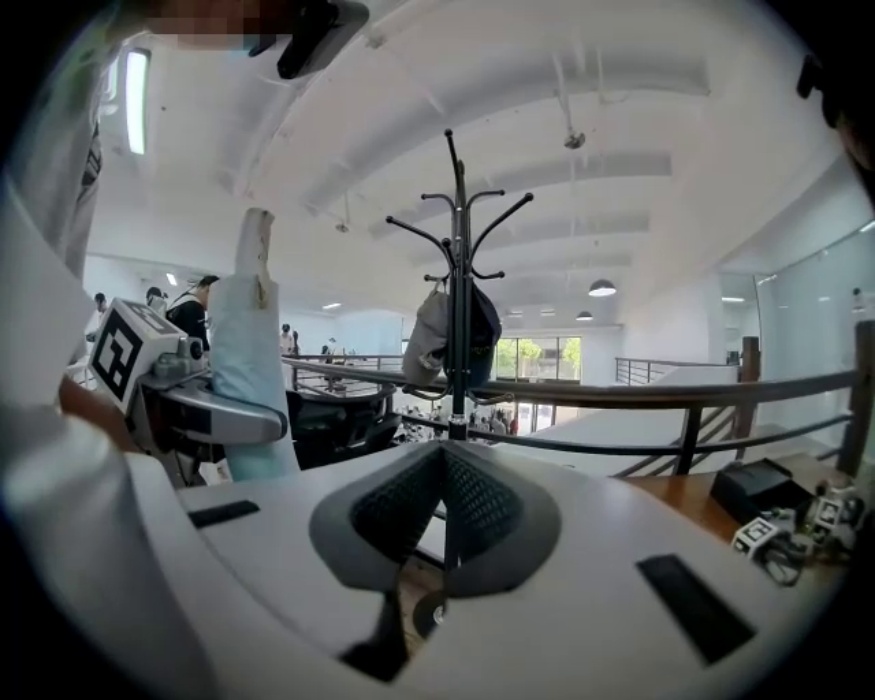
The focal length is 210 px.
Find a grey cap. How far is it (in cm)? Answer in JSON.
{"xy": [427, 346], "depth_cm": 51.4}
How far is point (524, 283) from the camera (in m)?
5.292
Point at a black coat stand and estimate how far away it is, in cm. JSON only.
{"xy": [457, 249], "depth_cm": 50.8}
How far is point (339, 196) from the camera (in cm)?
271.7
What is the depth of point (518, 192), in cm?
278.2
